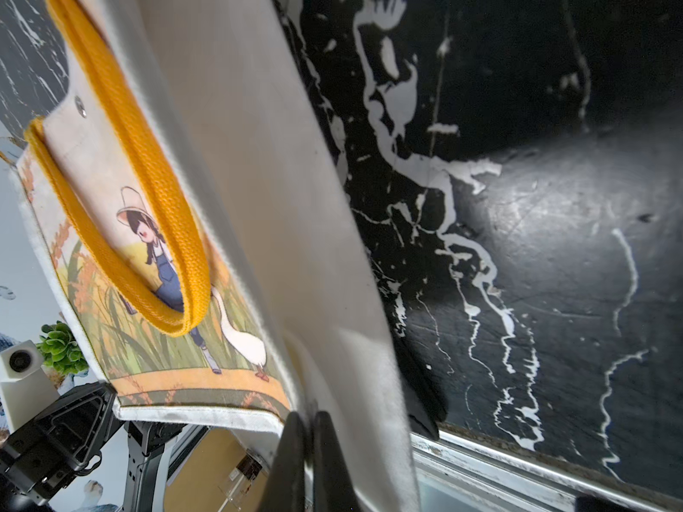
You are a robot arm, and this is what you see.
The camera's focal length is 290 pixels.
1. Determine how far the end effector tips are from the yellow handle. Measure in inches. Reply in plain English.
6.2 in, roughly.
